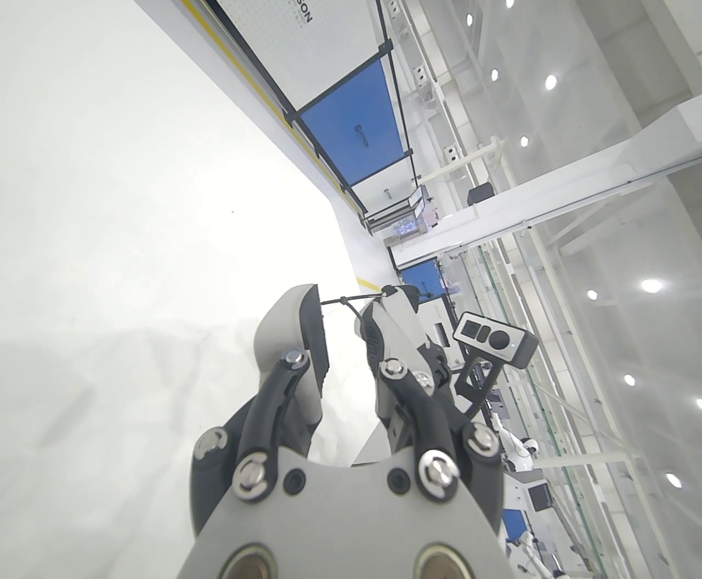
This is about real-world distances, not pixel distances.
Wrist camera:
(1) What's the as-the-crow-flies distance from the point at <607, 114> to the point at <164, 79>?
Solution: roughly 4.7 m
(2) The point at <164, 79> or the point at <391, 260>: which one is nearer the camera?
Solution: the point at <164, 79>
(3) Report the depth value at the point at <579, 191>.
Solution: roughly 3.0 m
